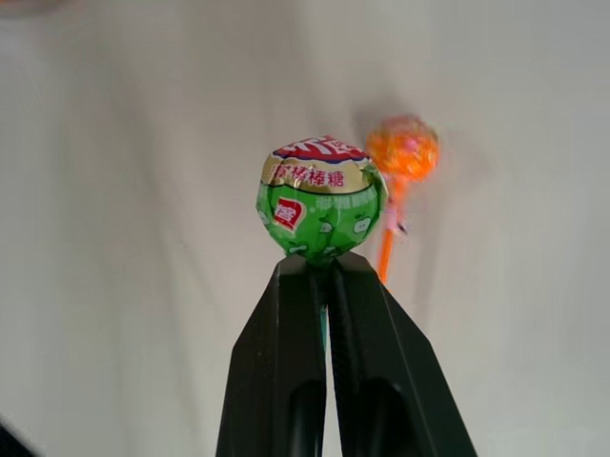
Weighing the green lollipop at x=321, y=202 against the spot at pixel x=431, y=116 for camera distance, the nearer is the green lollipop at x=321, y=202.
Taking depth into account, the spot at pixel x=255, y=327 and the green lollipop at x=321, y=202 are 28 millimetres apart.
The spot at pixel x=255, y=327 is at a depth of 72 millimetres.
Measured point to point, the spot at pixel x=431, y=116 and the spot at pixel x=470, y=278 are 68 millimetres apart.
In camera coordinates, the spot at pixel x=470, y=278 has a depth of 150 millimetres.
